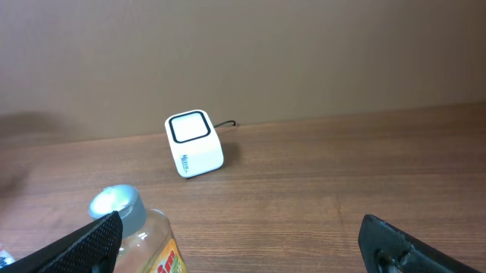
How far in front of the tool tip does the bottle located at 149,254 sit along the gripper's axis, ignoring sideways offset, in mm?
48 mm

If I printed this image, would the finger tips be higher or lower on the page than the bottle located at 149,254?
higher

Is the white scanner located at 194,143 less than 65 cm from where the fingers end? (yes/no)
yes

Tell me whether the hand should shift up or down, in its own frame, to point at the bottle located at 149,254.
down

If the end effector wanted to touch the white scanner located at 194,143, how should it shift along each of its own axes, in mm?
left by 86 mm, down by 129 mm, forward by 332 mm

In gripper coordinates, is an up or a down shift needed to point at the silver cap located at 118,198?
down

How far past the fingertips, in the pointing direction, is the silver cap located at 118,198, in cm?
5.6 cm

